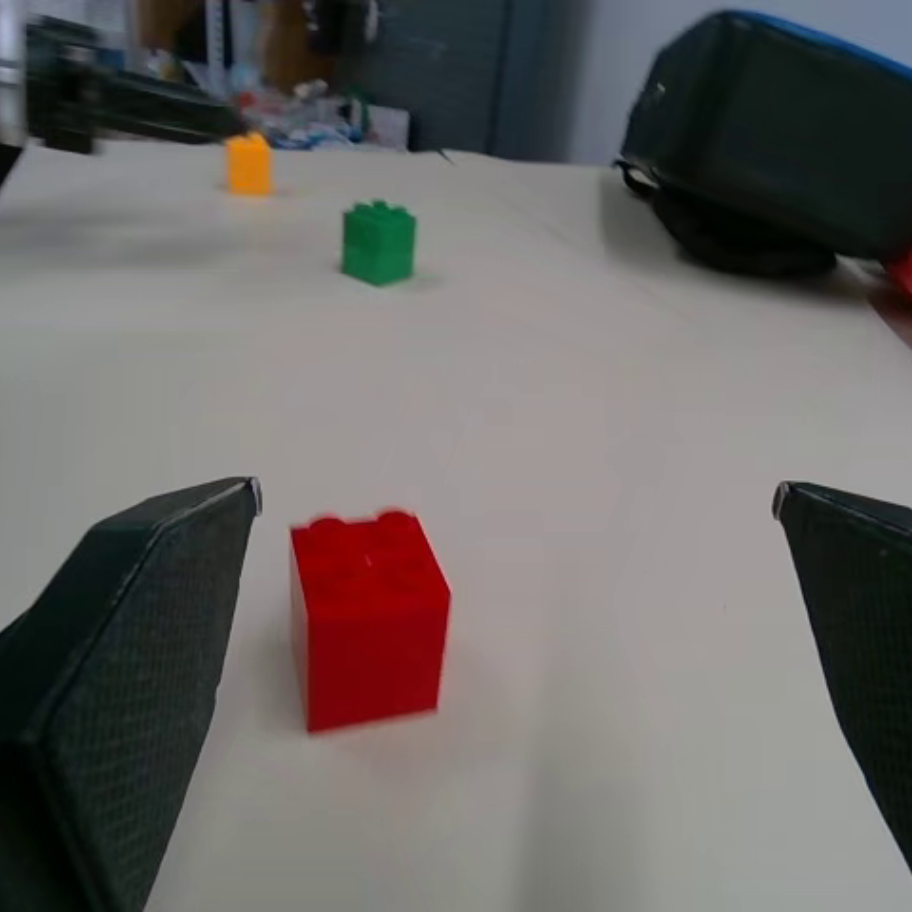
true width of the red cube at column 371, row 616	2.8 centimeters
